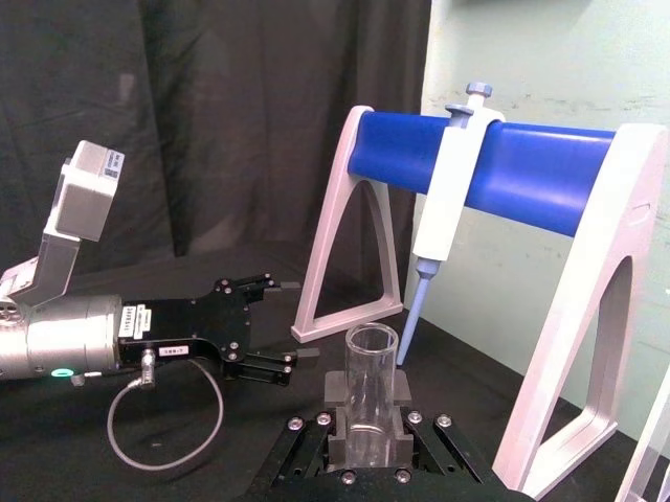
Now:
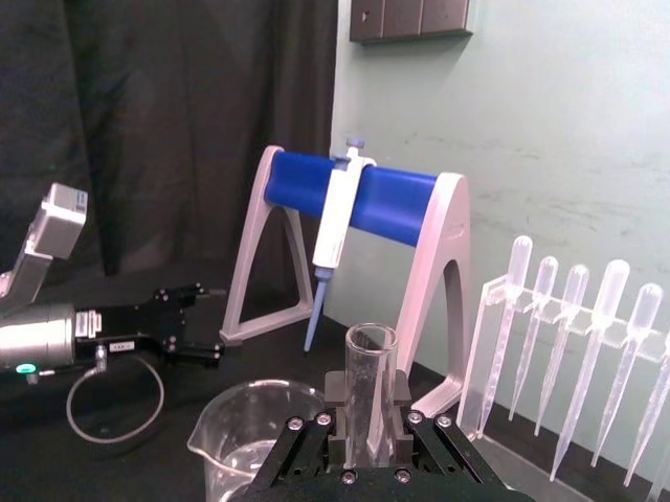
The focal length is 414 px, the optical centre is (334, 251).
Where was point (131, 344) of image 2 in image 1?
[184, 349]
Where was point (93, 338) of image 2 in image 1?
[140, 339]
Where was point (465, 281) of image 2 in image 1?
[637, 287]
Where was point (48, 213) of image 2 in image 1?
[68, 180]
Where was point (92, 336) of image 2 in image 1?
[139, 337]
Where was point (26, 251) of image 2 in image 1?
[46, 230]
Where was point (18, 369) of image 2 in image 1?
[54, 373]
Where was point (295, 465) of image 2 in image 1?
on the gripper
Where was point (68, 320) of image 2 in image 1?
[110, 317]
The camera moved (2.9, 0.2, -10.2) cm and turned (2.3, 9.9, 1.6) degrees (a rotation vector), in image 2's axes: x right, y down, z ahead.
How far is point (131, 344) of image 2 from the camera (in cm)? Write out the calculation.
Match in image 1: (184, 349)
Lens distortion: small
With the camera's turn undone = (184, 349) rotated by (-2.3, -9.9, -1.6) degrees = (98, 381)
Shift in y = 381 - 344 = 37 px
Pixels from centre = 381 - 251 = 130 px
Depth = (focal length * move down - pixels from centre * move ahead) / shift = (414 * 0.2 - 130 * (-10.2)) / 37 = (82.8 - (-1326)) / 37 = 1408.8 / 37 = 38.1 cm
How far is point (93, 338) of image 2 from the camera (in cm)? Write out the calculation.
Match in image 1: (140, 339)
Lens distortion: small
With the camera's turn undone = (140, 339) rotated by (-2.3, -9.9, -1.6) degrees = (45, 374)
Shift in x = 45 - 93 = -48 px
Pixels from centre = 45 - 334 = -289 px
Depth = (focal length * move right - pixels from centre * move ahead) / shift = (414 * 2.9 - (-289) * (-10.2)) / (-48) = (1200.6 - 2947.8) / (-48) = -1747.2 / (-48) = 36.4 cm
